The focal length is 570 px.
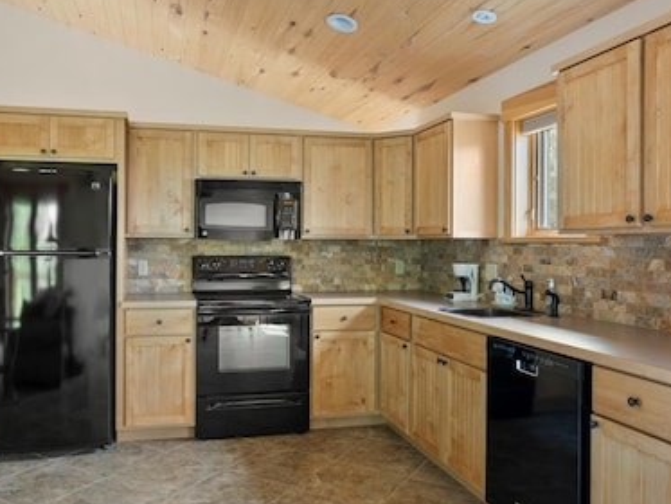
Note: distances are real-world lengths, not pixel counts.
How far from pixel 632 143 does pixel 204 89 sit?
10.9 ft

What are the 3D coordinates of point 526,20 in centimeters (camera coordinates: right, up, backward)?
(93, 115, -285)

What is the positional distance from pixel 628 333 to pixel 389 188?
2168 millimetres

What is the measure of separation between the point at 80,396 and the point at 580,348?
113 inches

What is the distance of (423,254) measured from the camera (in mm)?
4737

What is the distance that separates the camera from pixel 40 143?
347cm

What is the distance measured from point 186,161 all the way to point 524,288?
2428mm

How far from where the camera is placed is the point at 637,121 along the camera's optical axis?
88.0 inches

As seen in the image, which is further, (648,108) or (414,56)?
(414,56)

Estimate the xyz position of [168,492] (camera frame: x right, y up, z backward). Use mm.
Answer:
(-896, -1273, -3019)

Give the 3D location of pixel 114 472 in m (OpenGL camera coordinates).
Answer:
(-1.29, -1.27, -3.26)

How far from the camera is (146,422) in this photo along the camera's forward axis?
3.72 meters

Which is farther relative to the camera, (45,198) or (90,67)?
(90,67)

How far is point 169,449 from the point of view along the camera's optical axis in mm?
3639

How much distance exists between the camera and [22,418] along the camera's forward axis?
11.1 feet

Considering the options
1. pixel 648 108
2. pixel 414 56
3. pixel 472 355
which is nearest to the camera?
pixel 648 108

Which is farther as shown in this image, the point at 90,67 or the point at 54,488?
the point at 90,67

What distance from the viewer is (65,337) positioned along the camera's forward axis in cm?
345

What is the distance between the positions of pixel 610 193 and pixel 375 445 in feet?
7.33

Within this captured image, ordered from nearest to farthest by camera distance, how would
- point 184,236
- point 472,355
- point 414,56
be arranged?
point 472,355 < point 414,56 < point 184,236

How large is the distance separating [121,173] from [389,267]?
2.25 m

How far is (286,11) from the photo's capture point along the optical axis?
313 centimetres

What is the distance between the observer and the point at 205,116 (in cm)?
456
